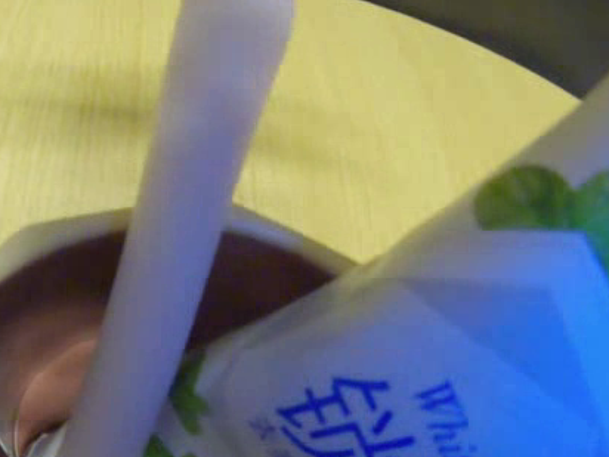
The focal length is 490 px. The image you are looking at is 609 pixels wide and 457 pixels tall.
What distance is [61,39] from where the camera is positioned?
19.9 cm

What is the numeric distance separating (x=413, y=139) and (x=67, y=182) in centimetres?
18.9

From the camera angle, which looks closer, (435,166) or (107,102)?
(107,102)

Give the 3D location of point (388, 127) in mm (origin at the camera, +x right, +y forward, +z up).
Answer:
(51, 264, 64)

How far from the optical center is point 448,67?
33.2 centimetres

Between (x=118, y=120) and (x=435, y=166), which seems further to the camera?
(x=435, y=166)

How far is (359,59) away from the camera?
11.15 inches

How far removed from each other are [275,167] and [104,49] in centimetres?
10.6

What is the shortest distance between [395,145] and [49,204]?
0.596 feet

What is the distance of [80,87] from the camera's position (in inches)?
7.51

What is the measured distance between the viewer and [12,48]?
186mm

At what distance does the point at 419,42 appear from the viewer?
0.33m

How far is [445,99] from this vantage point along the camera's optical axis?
307mm

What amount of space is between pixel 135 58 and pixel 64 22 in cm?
4.7

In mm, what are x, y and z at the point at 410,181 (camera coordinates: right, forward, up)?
(58, 253, 30)

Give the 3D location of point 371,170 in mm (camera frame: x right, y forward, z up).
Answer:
(36, 242, 34)

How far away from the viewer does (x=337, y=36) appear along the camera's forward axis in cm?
28.6

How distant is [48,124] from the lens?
175 mm

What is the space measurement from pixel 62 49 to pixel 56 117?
5.1 cm

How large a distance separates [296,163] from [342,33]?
0.14 m
